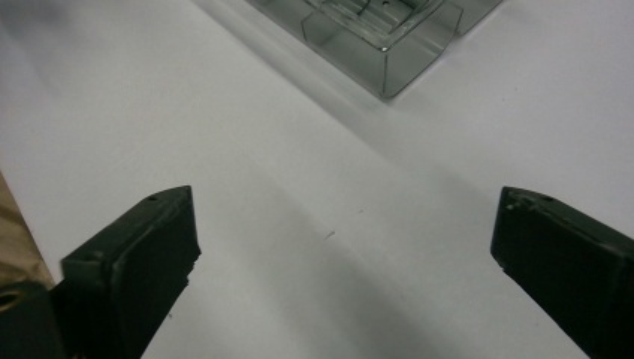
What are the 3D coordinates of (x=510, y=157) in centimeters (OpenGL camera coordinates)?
(9.5, 1.0, -15.9)

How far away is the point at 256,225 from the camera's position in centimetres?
16.5

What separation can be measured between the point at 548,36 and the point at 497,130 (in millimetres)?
71

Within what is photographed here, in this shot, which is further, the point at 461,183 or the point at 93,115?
the point at 93,115

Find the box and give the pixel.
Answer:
(382,38)

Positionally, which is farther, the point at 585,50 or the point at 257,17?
the point at 257,17

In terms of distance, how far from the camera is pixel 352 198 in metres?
0.16

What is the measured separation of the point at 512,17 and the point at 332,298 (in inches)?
7.54

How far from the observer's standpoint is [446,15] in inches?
7.84

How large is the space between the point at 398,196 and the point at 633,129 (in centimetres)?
11.7

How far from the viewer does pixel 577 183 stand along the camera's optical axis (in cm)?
14.9

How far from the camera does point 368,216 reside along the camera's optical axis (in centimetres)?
15.8

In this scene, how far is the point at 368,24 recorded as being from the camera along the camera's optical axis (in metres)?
0.20

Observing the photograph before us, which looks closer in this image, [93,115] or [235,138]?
[235,138]

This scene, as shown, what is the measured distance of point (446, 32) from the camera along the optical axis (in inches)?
7.63

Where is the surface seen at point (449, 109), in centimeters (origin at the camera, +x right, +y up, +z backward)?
(7.1, 3.7, -17.4)

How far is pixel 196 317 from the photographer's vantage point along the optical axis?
0.15 metres

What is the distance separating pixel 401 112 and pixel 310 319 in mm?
115
